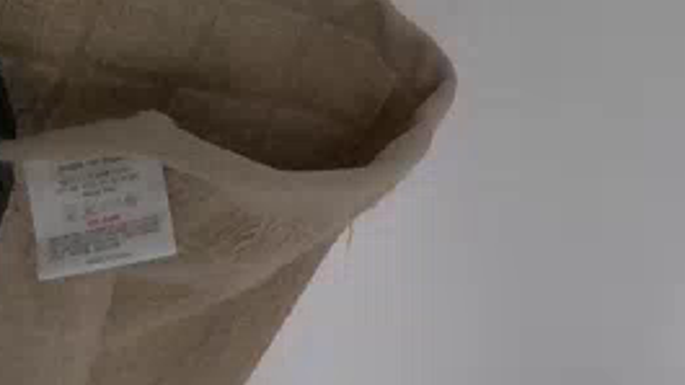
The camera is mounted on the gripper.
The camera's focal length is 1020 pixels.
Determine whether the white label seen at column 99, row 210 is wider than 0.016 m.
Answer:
Yep
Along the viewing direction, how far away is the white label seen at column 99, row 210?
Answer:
27.2 cm
